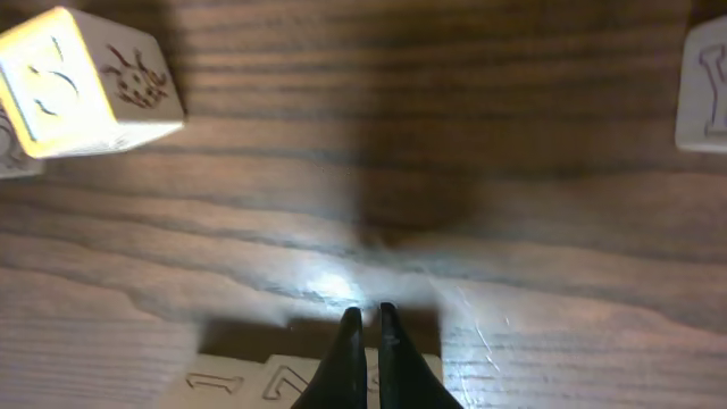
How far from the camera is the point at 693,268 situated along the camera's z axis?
0.337ft

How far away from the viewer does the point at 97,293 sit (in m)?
0.140

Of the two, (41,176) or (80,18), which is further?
(41,176)

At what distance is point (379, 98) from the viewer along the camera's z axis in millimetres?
108

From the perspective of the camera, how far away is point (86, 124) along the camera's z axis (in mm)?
92

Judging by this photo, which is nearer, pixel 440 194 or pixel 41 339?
pixel 440 194

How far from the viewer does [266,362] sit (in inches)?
5.04

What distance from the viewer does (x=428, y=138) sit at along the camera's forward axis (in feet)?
0.354

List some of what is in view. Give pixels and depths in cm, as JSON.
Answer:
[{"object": "ladybug block", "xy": [91, 85], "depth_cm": 9.0}]

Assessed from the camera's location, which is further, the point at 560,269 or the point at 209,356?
the point at 209,356

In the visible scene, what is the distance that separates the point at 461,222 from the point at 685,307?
0.068m

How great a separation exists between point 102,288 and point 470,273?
134 mm

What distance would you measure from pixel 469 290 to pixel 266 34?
0.100m

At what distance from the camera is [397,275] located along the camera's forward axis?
11.8 centimetres

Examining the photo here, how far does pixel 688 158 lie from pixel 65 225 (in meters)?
0.203

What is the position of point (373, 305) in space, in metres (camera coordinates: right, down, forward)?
(0.004, 0.034, 0.121)

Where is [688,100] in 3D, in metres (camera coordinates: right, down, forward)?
(0.083, -0.026, 0.092)

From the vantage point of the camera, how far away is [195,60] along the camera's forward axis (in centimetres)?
11.5
